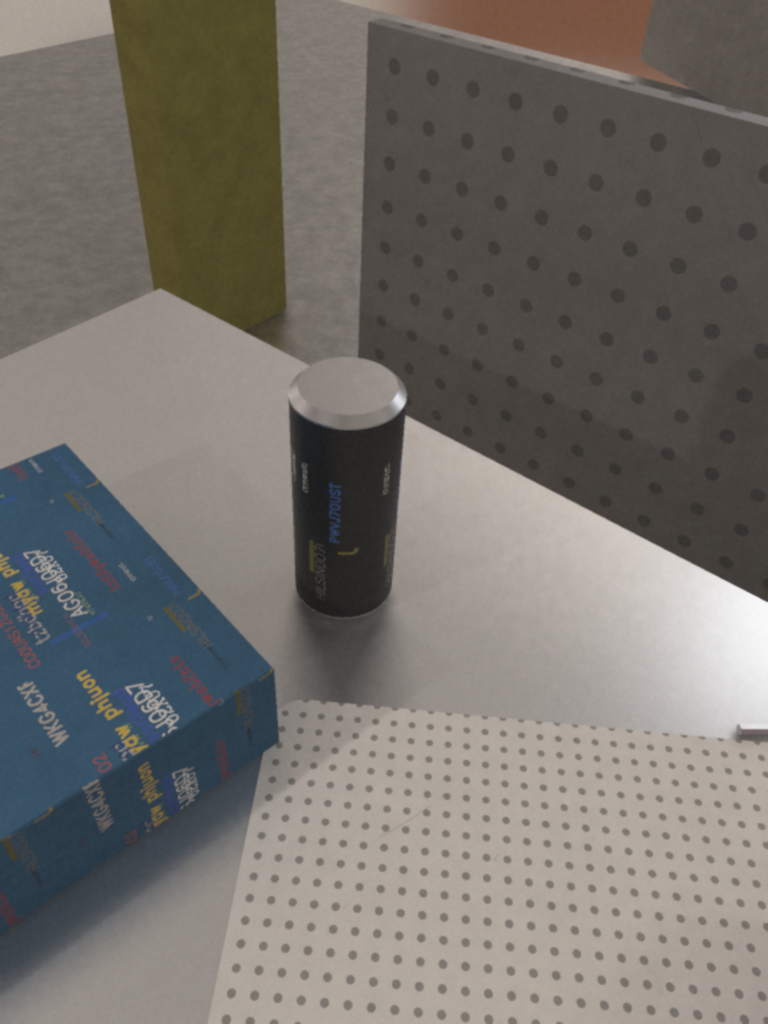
- camera to the can at (345, 483) distance pls
- The camera is 0.375m from the can at (345, 483).
- Need depth of the surface at (110, 494) from the camera.
- It's roughly 0.424m from the lens.
- The surface at (649, 584): less than 0.35m from camera?
- no
- Now find how far the surface at (318, 556) is from the surface at (524, 66).
- About 0.497m, straight-line.
- what is distance of the surface at (318, 556) to the camera
- Close to 0.412m.
